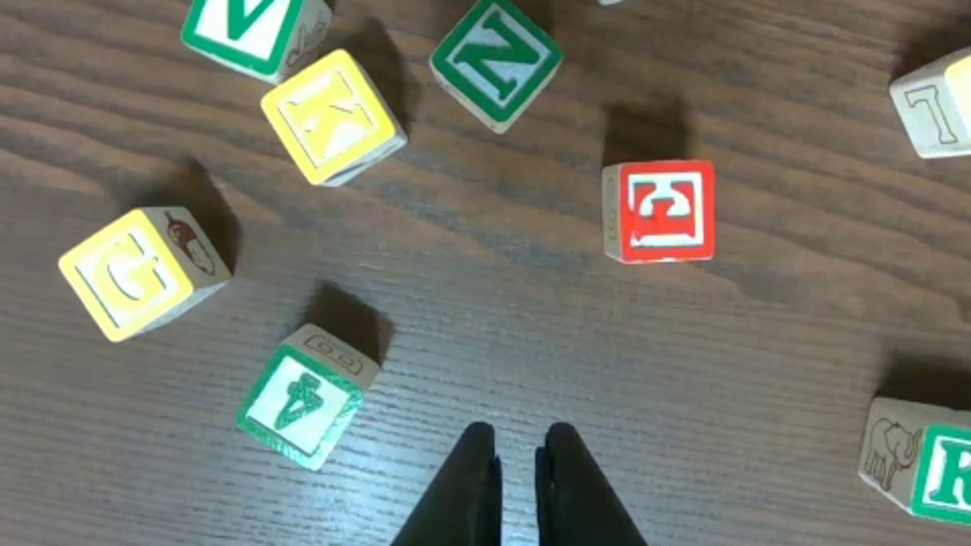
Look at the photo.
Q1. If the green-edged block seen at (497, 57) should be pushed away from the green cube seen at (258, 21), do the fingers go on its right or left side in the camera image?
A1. left

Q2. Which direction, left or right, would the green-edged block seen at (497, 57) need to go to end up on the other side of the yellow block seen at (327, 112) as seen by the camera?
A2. left

